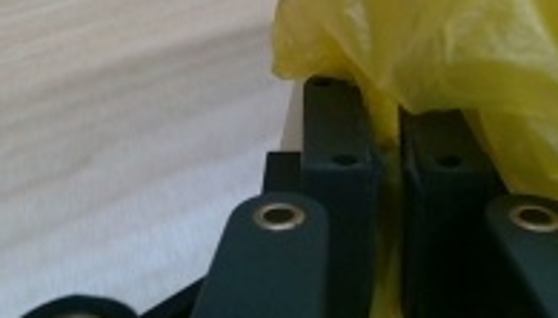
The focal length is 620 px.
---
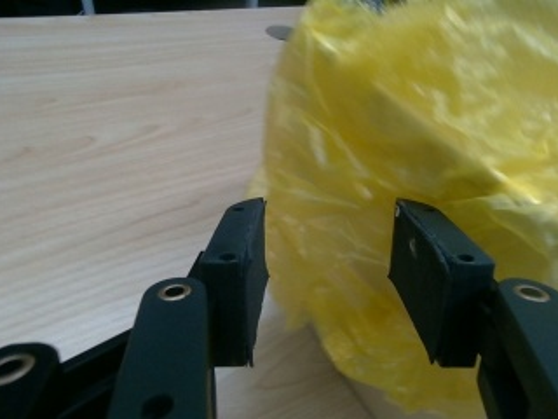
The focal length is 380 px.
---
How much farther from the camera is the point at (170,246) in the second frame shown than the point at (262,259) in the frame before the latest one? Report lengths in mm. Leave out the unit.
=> 168
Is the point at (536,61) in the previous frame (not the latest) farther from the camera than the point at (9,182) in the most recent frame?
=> nope
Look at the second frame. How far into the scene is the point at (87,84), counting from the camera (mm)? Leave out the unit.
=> 345
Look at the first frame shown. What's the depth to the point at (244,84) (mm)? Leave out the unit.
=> 221
